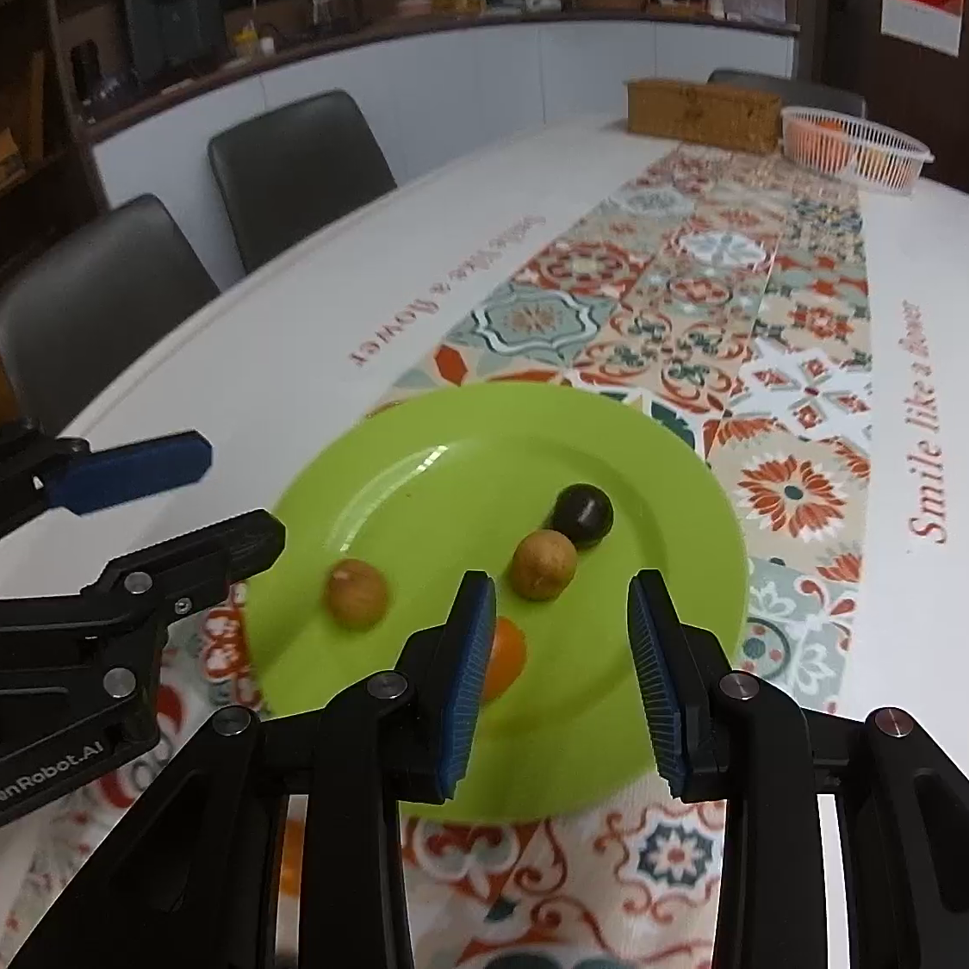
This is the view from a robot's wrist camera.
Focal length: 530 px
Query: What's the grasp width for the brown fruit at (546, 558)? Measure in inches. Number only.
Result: 1.0
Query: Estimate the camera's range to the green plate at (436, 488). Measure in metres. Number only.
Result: 0.259
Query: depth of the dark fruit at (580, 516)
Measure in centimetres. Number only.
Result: 22.2
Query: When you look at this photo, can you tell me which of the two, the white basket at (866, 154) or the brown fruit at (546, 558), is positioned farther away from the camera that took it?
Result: white basket
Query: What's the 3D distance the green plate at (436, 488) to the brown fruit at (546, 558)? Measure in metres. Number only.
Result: 0.082
